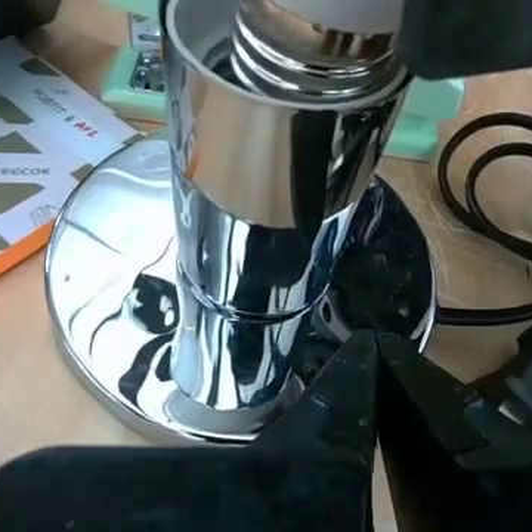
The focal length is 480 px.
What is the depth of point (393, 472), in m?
0.08
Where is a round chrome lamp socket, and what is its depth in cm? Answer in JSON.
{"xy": [240, 251], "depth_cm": 7.3}
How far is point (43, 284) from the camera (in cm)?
11.7
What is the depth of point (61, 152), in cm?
13.5
